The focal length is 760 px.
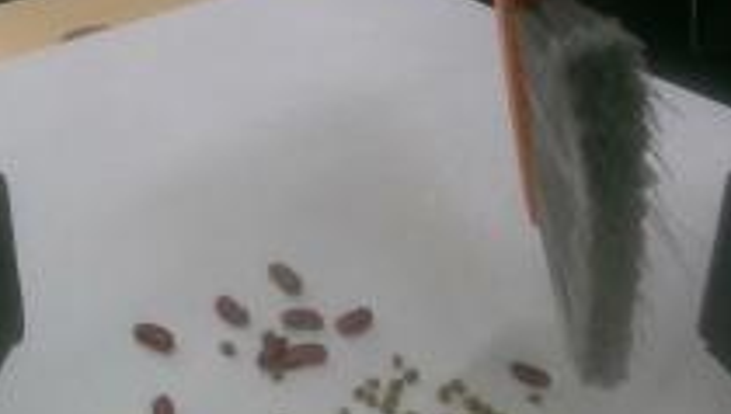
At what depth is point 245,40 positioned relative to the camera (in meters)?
0.469

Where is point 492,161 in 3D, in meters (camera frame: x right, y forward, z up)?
(0.066, 0.410, 0.025)

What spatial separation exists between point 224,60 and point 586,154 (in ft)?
0.990

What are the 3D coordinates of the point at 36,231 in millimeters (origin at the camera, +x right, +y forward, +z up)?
(-139, 305, -11)

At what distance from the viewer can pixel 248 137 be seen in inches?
15.19

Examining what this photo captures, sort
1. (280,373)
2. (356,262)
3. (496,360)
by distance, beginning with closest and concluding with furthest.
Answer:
(280,373)
(496,360)
(356,262)

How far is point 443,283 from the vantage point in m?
0.330

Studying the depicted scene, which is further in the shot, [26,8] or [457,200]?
[26,8]

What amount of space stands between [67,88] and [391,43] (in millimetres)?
213

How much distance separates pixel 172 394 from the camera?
259 mm

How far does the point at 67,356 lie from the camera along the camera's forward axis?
10.29 inches

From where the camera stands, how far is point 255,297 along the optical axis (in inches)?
11.89

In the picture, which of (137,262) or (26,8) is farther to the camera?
(26,8)

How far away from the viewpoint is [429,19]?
0.541m

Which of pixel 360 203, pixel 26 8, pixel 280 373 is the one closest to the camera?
pixel 280 373

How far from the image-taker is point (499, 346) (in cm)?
30.8

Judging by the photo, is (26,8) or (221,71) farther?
(26,8)

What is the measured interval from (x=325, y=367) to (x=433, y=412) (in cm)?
4.1

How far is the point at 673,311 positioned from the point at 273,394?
0.602ft

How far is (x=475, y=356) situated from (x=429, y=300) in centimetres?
3.1

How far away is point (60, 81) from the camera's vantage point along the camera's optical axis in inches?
15.49

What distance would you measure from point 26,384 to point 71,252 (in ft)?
0.216

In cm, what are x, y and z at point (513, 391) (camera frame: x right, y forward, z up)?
(5.4, 29.3, -6.8)
